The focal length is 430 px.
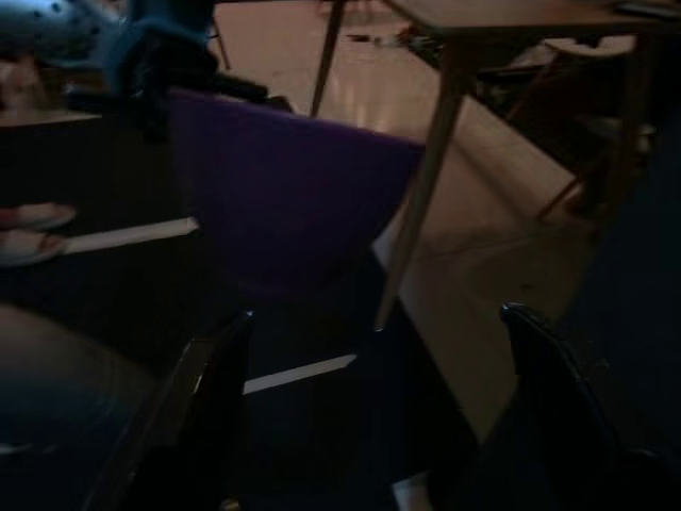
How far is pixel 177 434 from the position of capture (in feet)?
0.218

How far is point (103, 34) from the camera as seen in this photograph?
37.3cm

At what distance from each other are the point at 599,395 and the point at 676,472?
0.014 metres

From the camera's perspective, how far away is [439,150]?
2.608 ft

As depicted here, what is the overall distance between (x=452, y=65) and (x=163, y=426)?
77.2 centimetres

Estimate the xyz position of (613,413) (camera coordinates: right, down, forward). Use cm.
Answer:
(4.5, 2.6, 6.9)

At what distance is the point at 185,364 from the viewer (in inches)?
3.14

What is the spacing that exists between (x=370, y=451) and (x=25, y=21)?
2.911 ft

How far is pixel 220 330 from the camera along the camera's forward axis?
0.302ft

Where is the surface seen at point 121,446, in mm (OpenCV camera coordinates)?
(-34, 31, 68)

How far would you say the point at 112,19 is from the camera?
0.372 m

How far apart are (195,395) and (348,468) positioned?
91.7cm

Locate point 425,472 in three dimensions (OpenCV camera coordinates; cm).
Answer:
(17.7, 45.7, 88.2)

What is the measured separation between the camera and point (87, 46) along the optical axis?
0.375m

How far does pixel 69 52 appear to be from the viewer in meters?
0.376

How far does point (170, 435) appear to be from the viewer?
66 millimetres
